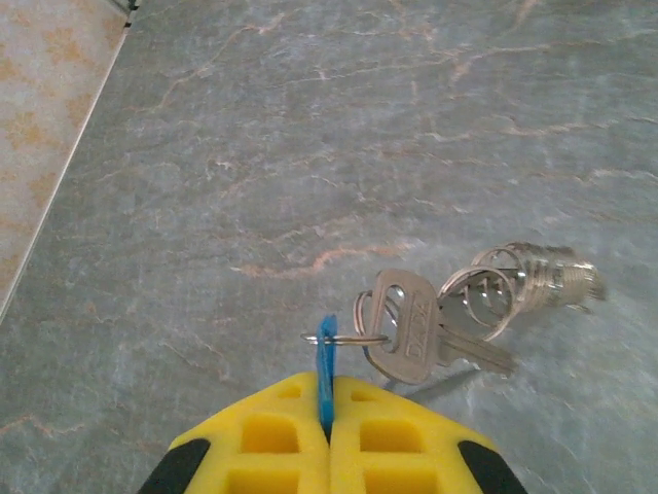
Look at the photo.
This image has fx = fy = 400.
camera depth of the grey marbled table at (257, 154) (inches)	16.4
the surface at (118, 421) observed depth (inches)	16.5
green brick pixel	can't see any green brick
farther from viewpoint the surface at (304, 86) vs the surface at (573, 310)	surface at (304, 86)
